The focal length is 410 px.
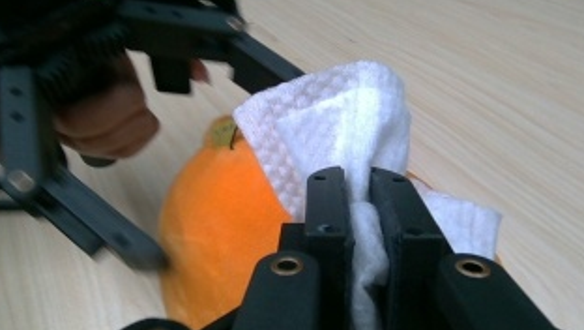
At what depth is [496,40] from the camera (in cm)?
37.4

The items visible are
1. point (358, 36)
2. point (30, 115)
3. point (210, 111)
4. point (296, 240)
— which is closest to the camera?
point (296, 240)

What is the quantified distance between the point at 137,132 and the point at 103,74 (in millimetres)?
33

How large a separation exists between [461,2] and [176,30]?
37.0 centimetres

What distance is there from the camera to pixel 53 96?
0.16 meters

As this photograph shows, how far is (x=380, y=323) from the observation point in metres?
0.08

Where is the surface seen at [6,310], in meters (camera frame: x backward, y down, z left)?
(-0.238, 0.083, 0.163)

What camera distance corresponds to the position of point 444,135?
0.29m

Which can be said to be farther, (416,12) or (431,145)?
(416,12)

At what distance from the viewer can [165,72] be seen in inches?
7.49

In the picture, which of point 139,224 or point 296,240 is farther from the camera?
point 139,224

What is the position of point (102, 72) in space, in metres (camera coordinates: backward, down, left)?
(-0.183, -0.041, 0.083)

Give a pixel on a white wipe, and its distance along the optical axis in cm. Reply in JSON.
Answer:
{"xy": [330, 122], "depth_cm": 12.8}

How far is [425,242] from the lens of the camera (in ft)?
0.24

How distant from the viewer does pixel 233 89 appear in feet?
1.21

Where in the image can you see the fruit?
(218,227)

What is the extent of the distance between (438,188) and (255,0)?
34.2cm

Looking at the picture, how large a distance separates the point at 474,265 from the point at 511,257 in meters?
0.18

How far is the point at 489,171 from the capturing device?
10.41 inches
